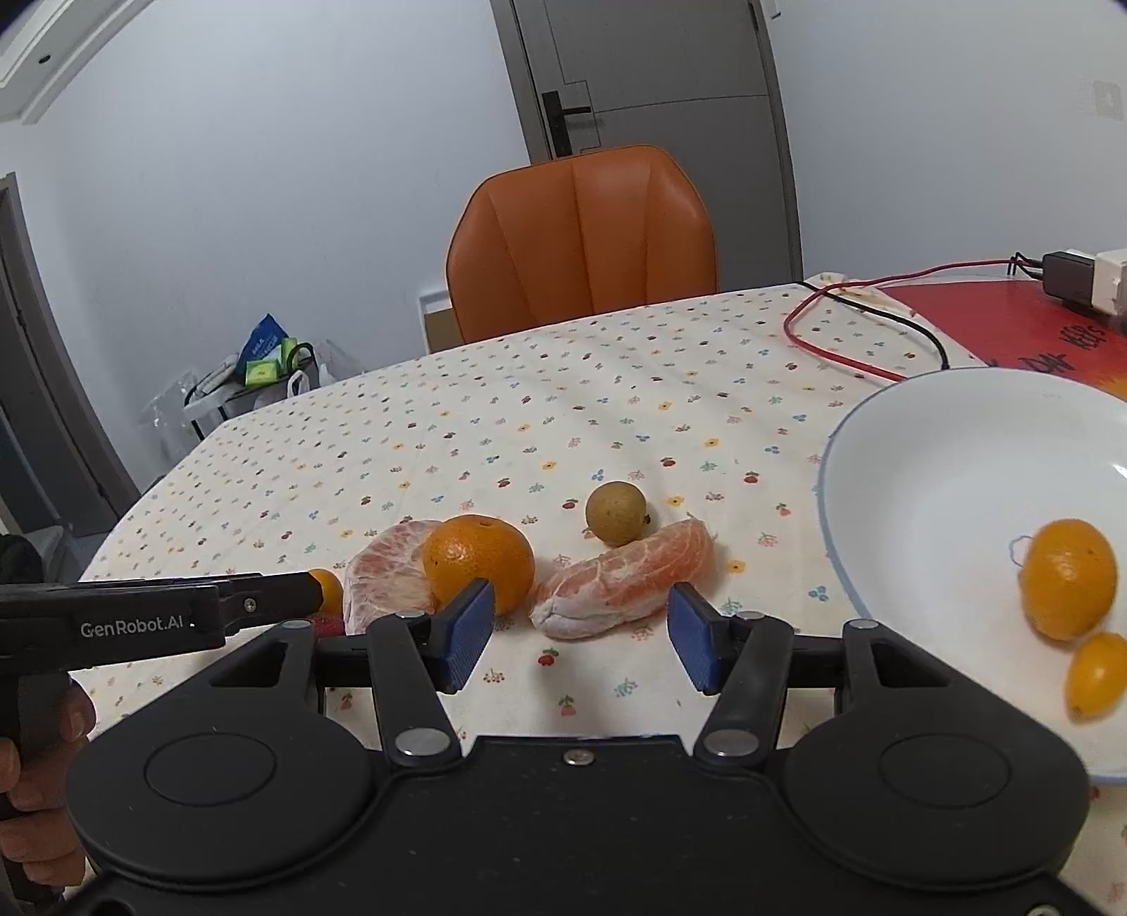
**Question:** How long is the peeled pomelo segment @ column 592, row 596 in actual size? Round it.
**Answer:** The estimated length of the peeled pomelo segment @ column 592, row 596 is 3 in.

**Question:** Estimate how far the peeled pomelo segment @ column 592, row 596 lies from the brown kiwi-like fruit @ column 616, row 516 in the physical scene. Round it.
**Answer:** The distance separating the brown kiwi-like fruit @ column 616, row 516 and the peeled pomelo segment @ column 592, row 596 is roughly 2 in.

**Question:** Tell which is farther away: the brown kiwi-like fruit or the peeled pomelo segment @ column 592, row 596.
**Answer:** Of the brown kiwi-like fruit and the peeled pomelo segment @ column 592, row 596, the one farther from the camera is the brown kiwi-like fruit.

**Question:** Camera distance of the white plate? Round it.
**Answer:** From the viewpoint of this photo, the white plate is 8 in away.

